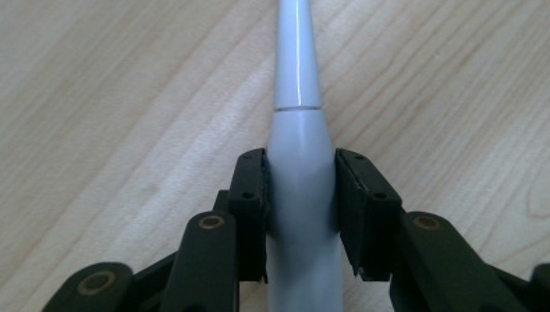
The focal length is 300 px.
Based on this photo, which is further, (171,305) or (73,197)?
(73,197)

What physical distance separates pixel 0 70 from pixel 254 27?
0.10 metres

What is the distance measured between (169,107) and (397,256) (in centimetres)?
8.9

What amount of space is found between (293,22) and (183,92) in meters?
0.05

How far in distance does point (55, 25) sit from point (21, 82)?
0.03m

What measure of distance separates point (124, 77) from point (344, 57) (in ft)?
0.27

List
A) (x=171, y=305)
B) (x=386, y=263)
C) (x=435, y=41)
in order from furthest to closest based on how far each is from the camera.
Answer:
1. (x=435, y=41)
2. (x=386, y=263)
3. (x=171, y=305)

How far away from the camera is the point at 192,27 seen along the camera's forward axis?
4.30 inches

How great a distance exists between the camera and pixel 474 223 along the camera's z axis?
0.371 feet

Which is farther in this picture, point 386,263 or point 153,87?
point 153,87

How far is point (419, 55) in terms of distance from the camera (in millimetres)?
110

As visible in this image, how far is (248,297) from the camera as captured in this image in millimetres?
113

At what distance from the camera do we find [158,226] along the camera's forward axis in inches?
4.47

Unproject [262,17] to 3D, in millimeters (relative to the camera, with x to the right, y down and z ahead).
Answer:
(-5, -50, 109)

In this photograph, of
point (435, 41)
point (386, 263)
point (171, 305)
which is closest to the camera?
point (171, 305)

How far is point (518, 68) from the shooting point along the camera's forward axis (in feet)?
0.36

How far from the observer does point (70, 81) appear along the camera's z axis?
110mm

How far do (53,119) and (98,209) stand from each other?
38 millimetres

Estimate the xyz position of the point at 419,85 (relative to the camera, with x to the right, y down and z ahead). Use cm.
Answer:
(5.3, -2.6, 11.1)

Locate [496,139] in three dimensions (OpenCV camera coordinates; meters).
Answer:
(0.081, -0.006, 0.111)

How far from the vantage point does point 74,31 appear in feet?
0.36

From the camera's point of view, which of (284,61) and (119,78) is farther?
(119,78)

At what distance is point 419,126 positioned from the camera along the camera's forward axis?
0.11 meters
